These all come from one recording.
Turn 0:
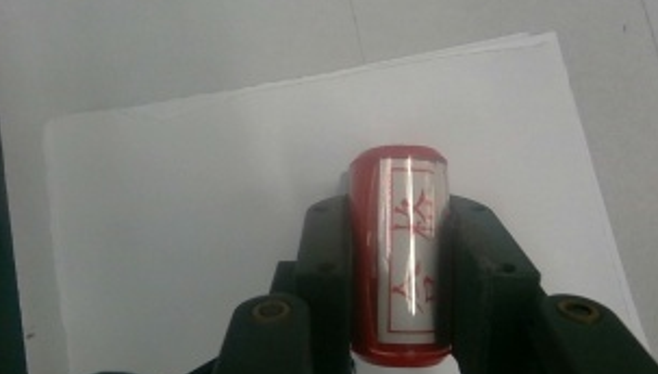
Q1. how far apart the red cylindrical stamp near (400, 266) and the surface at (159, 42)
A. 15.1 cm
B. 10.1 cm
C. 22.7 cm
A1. B

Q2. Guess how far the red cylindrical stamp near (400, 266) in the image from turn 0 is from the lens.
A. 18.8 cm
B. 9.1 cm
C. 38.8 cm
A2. B

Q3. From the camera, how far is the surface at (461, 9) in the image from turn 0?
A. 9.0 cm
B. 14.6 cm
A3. B

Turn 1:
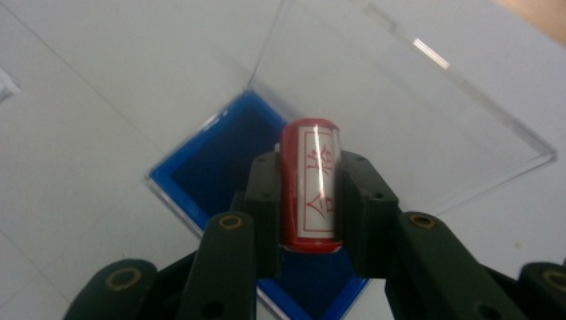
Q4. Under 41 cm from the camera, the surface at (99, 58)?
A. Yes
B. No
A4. A

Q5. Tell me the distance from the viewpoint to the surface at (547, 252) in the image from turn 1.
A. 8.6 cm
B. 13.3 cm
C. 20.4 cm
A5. C

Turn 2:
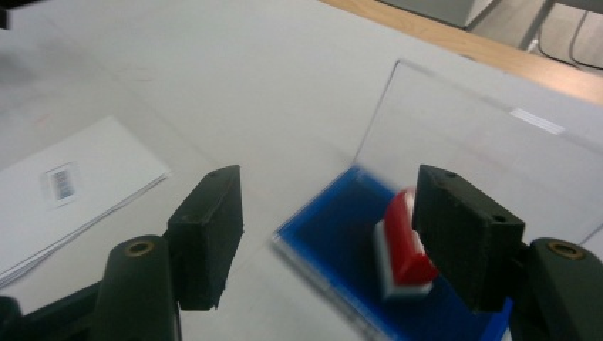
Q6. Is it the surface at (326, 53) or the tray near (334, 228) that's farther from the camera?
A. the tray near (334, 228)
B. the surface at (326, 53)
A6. B

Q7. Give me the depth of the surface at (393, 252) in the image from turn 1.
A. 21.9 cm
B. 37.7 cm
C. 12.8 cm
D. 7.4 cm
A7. D

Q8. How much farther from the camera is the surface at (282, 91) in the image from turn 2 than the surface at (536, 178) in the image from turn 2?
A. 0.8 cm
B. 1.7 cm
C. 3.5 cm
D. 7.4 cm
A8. D

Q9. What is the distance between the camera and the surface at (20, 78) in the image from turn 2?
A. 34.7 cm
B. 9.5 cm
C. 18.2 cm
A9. A

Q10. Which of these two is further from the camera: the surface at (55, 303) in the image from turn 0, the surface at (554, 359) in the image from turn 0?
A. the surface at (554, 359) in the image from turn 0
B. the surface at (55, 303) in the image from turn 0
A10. B

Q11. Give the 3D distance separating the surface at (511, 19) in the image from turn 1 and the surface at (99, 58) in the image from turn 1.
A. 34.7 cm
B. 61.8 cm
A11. A

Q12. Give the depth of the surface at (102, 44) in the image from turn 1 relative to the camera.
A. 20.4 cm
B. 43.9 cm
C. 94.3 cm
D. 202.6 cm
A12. A

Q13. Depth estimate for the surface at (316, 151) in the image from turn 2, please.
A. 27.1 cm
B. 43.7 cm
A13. A

